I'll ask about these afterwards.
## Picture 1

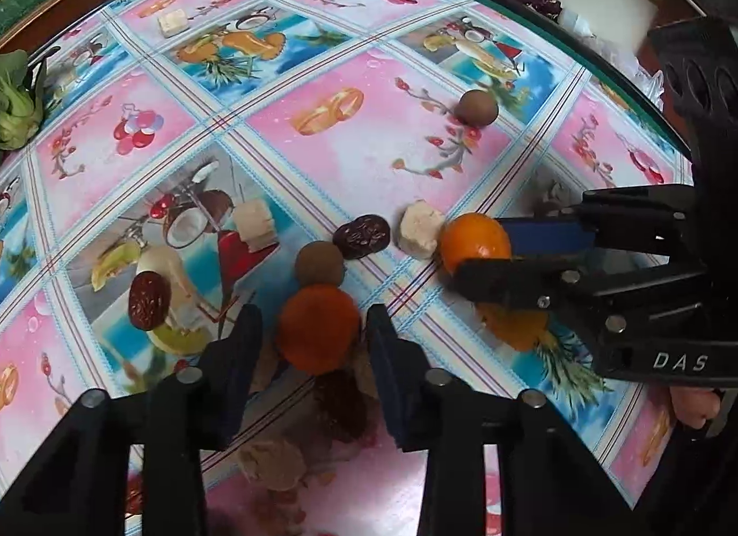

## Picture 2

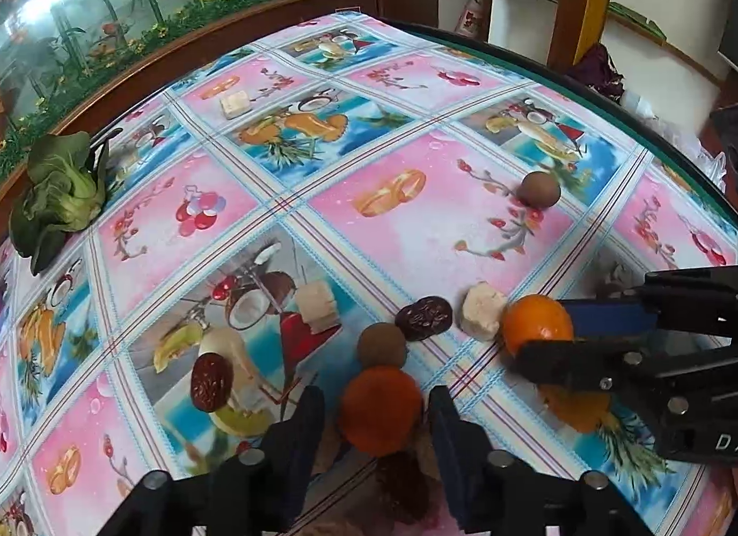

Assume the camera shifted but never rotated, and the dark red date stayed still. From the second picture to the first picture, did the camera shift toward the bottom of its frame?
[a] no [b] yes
[b] yes

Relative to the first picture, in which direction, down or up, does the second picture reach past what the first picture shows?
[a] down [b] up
[b] up

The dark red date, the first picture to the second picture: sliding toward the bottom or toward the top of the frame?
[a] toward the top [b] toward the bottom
[b] toward the bottom

